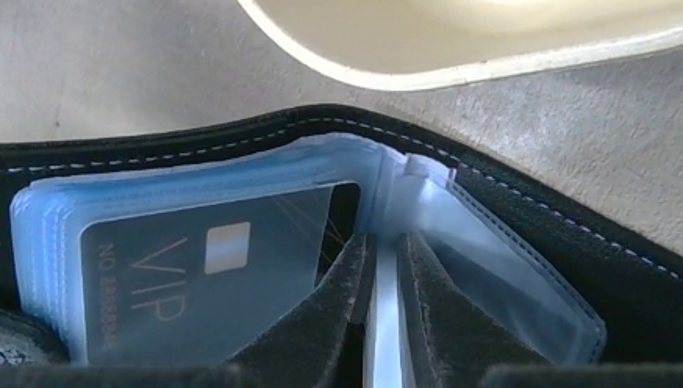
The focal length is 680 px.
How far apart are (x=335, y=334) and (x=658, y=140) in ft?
0.213

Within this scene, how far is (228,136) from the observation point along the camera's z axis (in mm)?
130

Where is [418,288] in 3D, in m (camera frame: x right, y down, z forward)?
(0.012, 0.015, 0.108)

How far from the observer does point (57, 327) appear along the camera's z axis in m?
0.125

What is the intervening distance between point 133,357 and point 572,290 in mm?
85

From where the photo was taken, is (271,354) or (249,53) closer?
(271,354)

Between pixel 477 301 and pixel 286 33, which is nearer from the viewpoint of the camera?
pixel 286 33

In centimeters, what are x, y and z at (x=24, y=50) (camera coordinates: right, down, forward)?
(-11.2, -5.1, 24.7)

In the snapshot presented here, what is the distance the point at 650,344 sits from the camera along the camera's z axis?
12.1 cm

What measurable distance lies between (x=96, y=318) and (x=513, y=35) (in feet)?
0.289

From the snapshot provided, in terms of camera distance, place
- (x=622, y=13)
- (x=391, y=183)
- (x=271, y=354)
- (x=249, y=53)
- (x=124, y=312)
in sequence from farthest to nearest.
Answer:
(x=249, y=53) > (x=391, y=183) > (x=124, y=312) > (x=622, y=13) > (x=271, y=354)

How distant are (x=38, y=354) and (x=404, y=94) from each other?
8.5 centimetres

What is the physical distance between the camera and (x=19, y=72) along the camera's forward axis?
254mm

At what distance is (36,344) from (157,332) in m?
0.020

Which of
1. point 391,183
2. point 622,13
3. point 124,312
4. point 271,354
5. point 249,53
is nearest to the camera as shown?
point 271,354

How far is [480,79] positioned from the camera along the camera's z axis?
0.082 m

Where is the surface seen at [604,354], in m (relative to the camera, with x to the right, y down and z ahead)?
(0.051, 0.031, 0.129)

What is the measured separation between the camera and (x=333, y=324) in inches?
3.69

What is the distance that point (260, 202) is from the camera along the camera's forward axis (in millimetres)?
131

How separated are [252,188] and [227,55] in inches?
2.43

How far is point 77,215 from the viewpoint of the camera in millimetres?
112

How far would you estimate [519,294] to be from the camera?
0.437 ft

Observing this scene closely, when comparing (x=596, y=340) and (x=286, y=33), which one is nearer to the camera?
(x=286, y=33)
